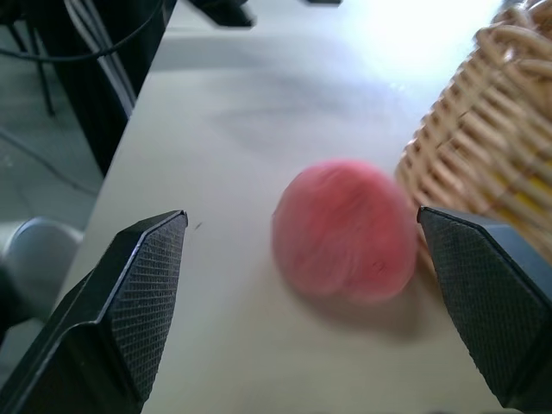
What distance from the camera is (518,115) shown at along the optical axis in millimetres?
123

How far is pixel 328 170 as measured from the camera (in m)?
0.148

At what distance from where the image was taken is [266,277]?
17.6cm

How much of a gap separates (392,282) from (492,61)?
0.102 meters

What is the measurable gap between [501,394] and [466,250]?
3.0 centimetres

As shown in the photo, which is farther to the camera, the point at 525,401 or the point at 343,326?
the point at 343,326

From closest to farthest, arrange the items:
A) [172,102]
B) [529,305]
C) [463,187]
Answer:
[529,305], [463,187], [172,102]

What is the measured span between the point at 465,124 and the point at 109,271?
15.3 centimetres

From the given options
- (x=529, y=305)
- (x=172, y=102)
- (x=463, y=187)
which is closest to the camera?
(x=529, y=305)

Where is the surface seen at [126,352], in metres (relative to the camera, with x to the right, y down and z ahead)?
(-0.027, 0.027, 0.062)

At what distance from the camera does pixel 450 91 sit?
17.0 cm

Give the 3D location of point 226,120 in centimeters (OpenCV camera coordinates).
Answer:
(-3.6, -6.8, 26.9)

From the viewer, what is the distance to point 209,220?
0.199 metres

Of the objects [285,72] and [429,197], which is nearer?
[429,197]

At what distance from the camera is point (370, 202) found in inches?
5.52

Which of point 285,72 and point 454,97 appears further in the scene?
point 285,72

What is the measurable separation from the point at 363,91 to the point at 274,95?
0.085m

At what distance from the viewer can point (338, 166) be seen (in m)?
0.147

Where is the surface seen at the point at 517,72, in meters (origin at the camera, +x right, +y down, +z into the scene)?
(0.093, -0.051, 0.127)

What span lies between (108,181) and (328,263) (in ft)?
0.504

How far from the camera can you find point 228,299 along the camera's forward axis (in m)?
0.164

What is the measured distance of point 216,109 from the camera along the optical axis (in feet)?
0.909
